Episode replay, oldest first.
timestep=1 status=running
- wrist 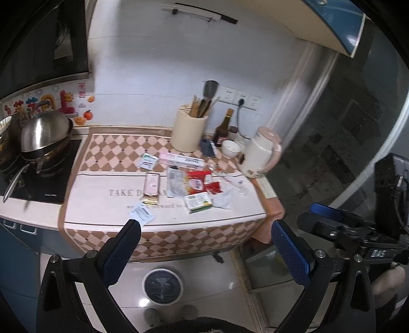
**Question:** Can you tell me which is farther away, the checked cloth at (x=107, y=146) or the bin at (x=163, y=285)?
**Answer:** bin

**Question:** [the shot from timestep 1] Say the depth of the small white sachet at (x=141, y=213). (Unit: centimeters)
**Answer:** 50.3

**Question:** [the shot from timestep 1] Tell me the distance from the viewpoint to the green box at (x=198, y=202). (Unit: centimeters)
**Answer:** 58.6

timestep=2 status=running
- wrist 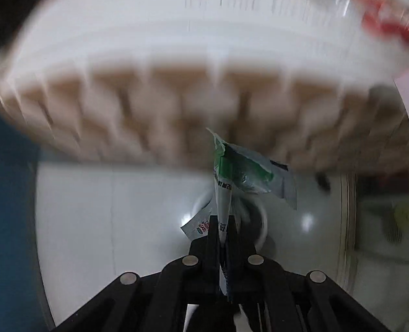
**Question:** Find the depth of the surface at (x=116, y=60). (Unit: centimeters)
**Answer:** 13.8

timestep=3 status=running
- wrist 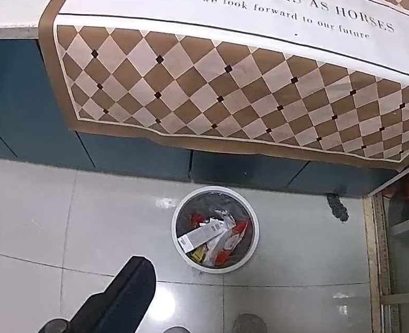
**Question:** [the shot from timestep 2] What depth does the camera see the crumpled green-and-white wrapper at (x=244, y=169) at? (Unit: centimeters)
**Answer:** 12.5

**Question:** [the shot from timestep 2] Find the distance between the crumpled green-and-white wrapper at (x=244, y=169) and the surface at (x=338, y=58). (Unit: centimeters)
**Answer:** 15.2

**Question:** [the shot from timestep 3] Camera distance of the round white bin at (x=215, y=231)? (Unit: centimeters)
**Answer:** 100.6

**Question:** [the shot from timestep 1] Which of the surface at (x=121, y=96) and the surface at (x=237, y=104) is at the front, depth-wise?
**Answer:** surface at (x=121, y=96)

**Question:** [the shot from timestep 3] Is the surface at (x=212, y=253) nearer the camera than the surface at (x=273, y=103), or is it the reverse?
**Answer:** surface at (x=273, y=103)

